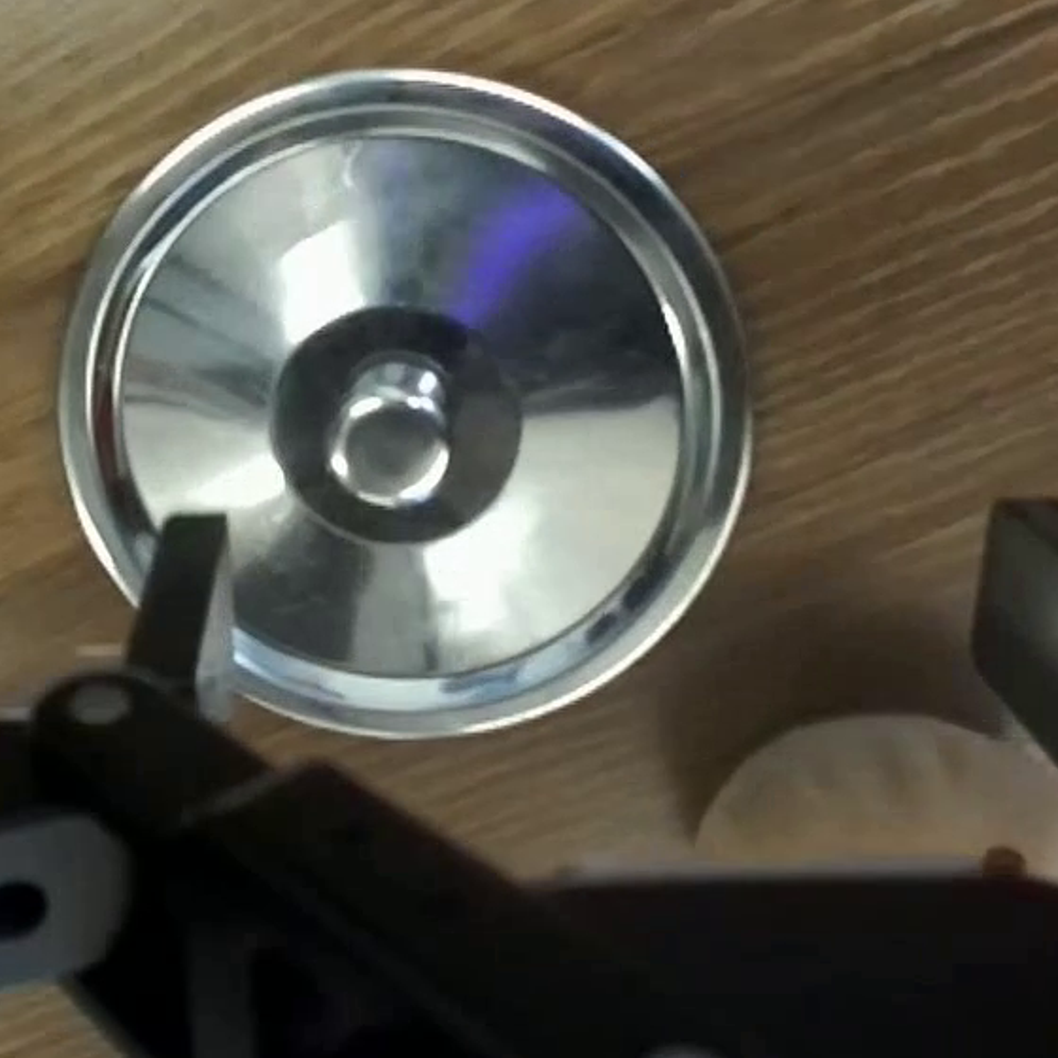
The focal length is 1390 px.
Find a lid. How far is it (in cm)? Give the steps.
Location: (407, 369)
Endpoints: (61, 403), (745, 403)
Size in the image = 745 − 61 = 684 px
True size ≈ 9.9 cm
Distance from the camera = focal length × true size / size in the image = 1390 × 9.9 / 684 = 20.1 cm
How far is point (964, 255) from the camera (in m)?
0.18
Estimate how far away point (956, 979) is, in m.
0.09
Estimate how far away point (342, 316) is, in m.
0.20
